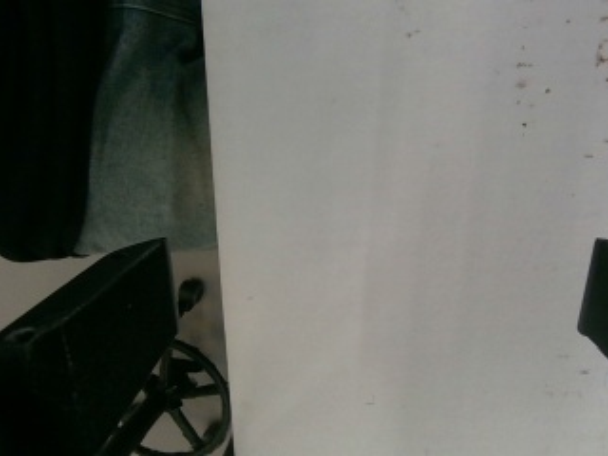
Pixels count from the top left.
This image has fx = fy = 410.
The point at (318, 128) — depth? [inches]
9.7 in.
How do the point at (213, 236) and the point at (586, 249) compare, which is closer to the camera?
The point at (586, 249).
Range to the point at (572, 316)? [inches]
9.5 in.
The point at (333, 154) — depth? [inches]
9.8 in.
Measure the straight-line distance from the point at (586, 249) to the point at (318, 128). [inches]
6.9 in.
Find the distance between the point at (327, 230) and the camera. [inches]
10.2 in.
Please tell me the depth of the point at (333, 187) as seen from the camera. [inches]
9.9 in.
